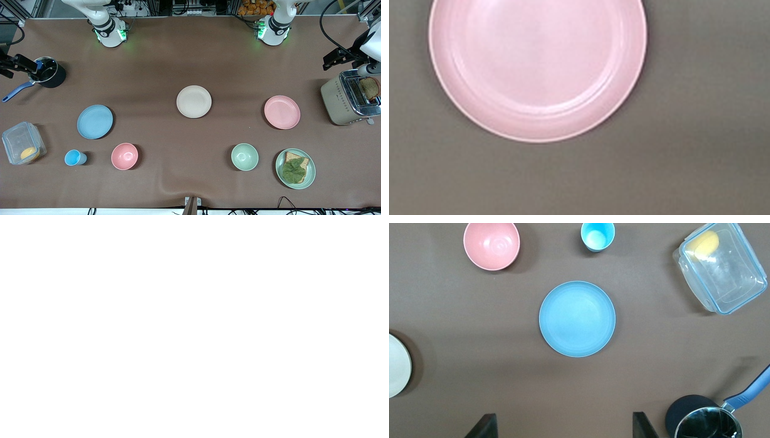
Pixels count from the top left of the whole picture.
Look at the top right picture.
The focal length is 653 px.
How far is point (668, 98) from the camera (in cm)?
62.1
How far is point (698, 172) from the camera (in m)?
0.64
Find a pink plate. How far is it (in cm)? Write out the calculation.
Position in the image: (539, 32)
Edge pixels: (428, 34), (646, 34)
Apparent size = 646 - 428 = 218 px
True size: about 20.3 cm
Distance from the camera = focal length * true size / apparent size = 653 * 20.3 / 218 = 60.8 cm
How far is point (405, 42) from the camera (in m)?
0.63
